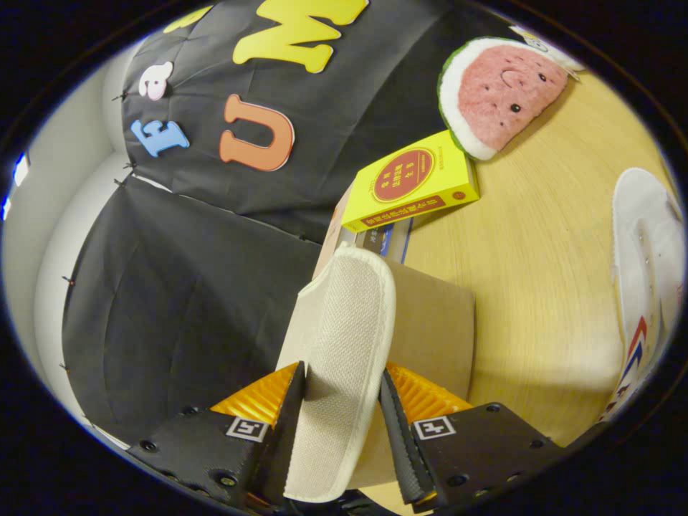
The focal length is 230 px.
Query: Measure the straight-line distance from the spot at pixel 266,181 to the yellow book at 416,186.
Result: It comes to 72.0 cm.
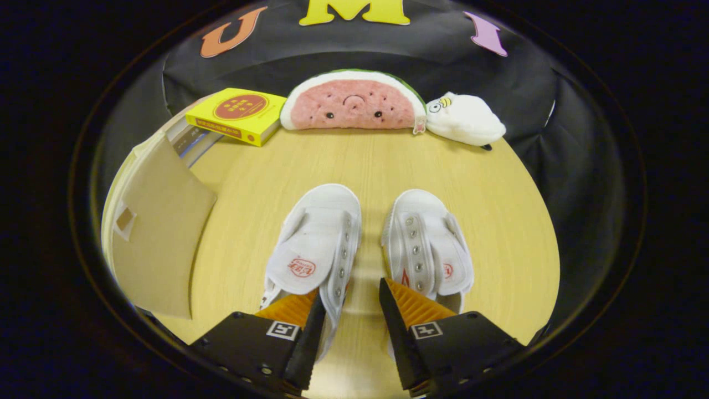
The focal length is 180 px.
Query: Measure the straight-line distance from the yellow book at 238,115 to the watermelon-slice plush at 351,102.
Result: It comes to 28.0 cm.
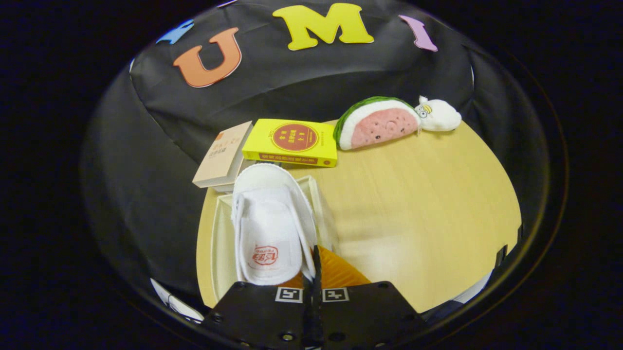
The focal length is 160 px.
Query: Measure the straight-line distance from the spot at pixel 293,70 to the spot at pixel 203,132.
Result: It comes to 55.4 cm.
